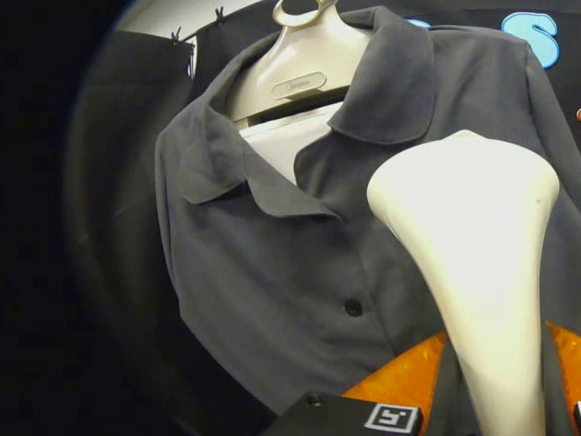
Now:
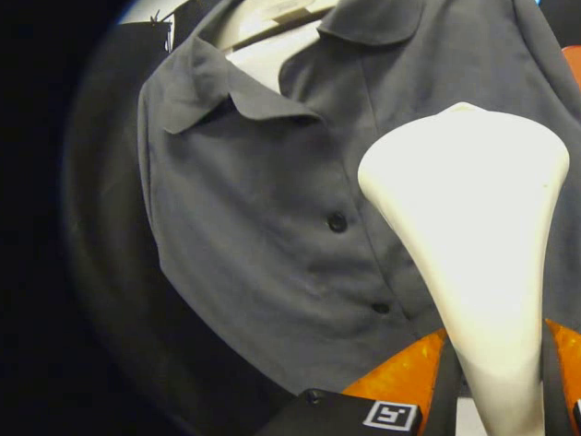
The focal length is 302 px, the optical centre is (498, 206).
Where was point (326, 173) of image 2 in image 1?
[343, 264]
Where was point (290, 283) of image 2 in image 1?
[308, 352]
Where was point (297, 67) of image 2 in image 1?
[311, 159]
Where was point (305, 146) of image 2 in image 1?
[323, 239]
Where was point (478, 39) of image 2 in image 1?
[490, 134]
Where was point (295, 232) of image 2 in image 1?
[313, 311]
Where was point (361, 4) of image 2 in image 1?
[371, 98]
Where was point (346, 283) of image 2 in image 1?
[360, 357]
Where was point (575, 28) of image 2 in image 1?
out of view
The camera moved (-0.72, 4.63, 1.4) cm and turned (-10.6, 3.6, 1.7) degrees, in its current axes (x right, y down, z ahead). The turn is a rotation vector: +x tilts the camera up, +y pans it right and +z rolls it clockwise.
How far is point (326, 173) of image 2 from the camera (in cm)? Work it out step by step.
Same point in image 1: (343, 264)
Lens distortion: too large to triangulate
Depth ≈ 20.8 cm
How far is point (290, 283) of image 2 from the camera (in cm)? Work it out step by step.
Same point in image 1: (308, 352)
Lens distortion: too large to triangulate
Depth ≈ 21.7 cm
